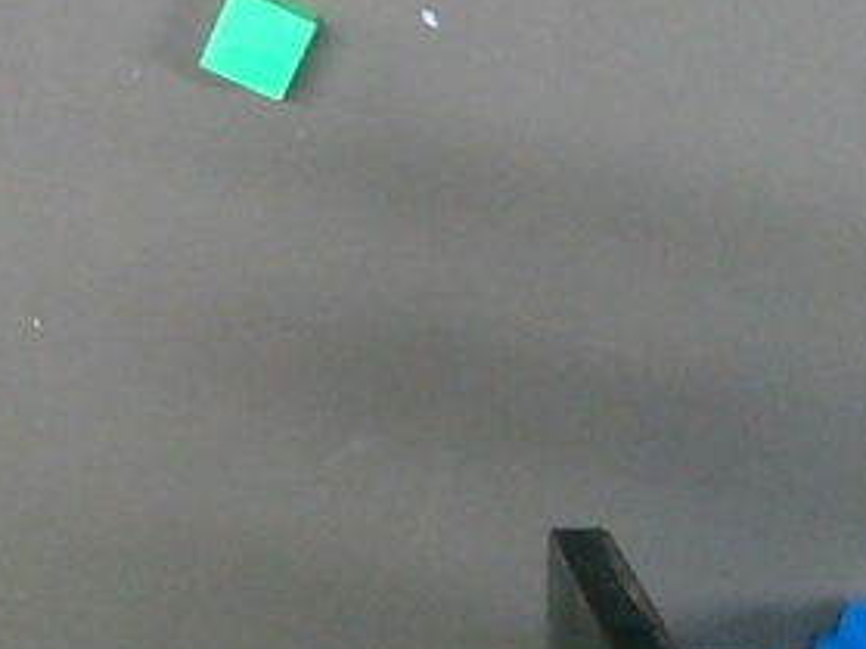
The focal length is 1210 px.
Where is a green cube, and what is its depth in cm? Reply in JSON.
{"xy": [262, 35], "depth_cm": 49.2}
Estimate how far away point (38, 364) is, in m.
0.552
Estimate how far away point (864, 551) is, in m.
0.562
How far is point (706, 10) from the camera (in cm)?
50.4
